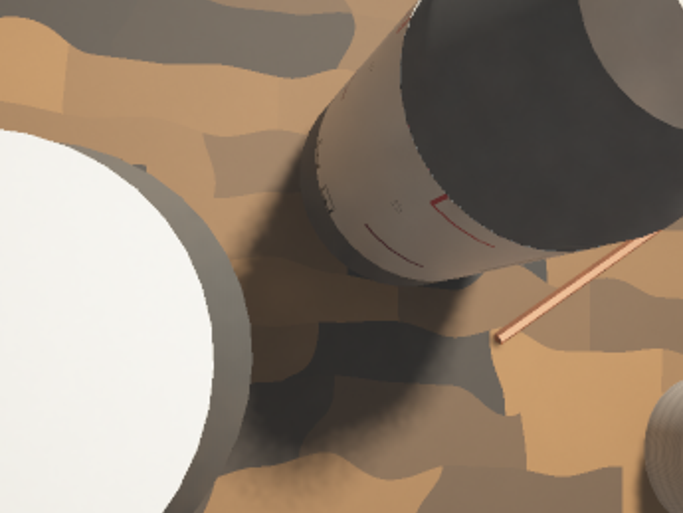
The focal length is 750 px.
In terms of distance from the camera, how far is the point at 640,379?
186mm

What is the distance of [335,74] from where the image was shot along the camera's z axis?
17.3 cm

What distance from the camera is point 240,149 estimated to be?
0.165 m

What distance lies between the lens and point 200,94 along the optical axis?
16.4 centimetres

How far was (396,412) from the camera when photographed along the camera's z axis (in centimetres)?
16.8

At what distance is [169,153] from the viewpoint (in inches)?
6.31
